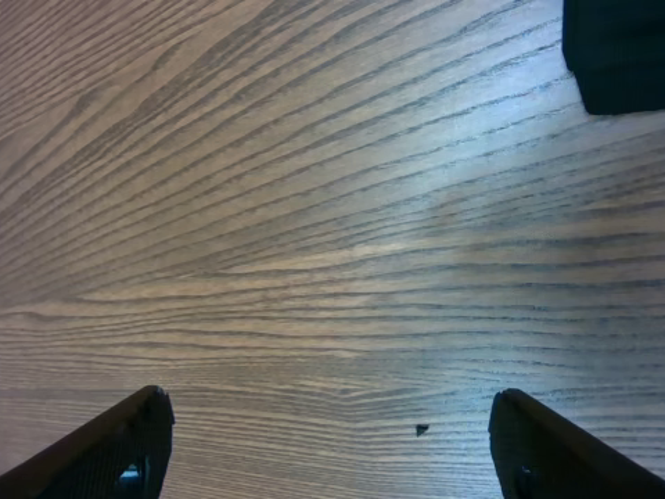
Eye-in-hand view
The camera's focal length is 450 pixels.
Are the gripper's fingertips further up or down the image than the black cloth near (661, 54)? down
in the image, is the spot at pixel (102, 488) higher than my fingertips no
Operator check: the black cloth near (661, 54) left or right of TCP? right
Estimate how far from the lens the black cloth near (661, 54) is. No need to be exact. 142 millimeters
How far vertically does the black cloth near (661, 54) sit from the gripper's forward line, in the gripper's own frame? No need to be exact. up 68 millimeters
